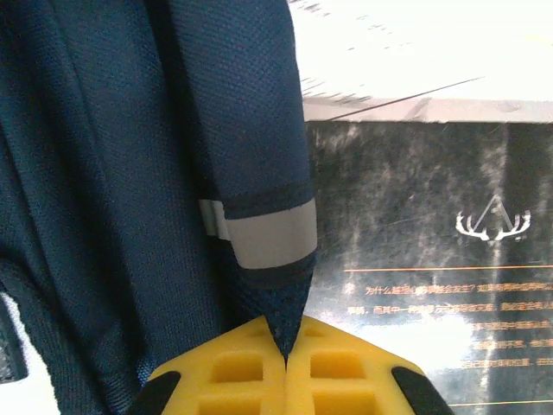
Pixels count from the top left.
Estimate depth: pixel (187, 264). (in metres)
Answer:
Estimated at 0.093 metres.
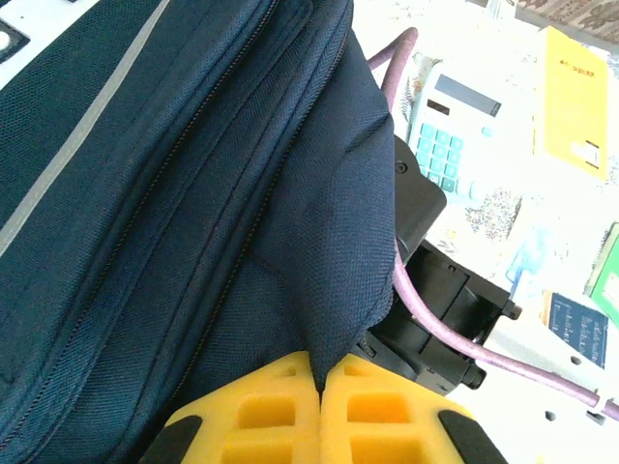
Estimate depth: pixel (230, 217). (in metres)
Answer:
Estimated at 0.105 metres.
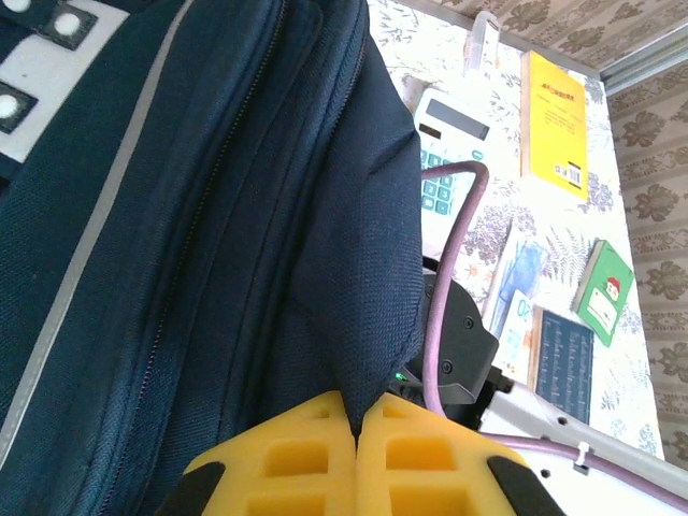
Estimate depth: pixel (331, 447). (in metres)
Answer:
Estimated at 0.069 metres.
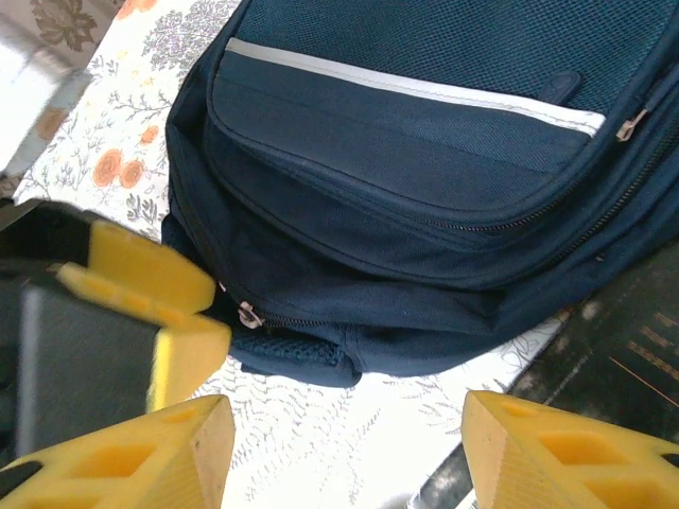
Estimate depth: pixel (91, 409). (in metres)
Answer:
Estimated at 0.123 metres.
